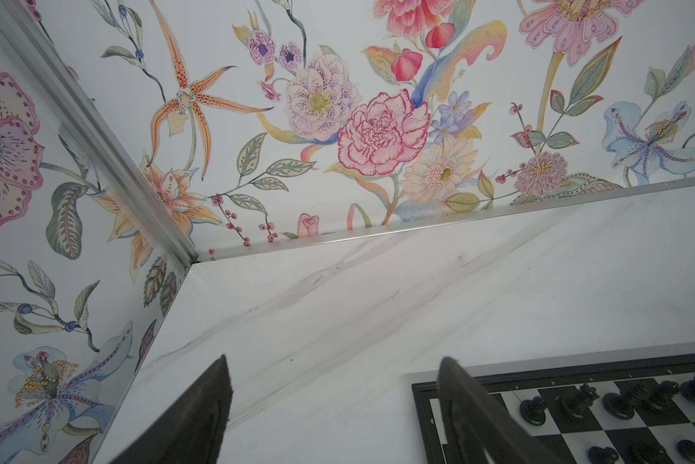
**Suppose two copies of the black pawn seen at (620,405) slid sideways at the same speed in opposite directions. Which way, left or right, is the one that exits the photo first going?**
right

**If the gripper visits the black pawn seen at (620,405) and then comes home, is the homeward part of the trip rightward as seen from the wrist camera?**
no

**Which way must the camera pan, left or right, for the board seen at (566,435) to leave the frame without ever passing the middle?**
left

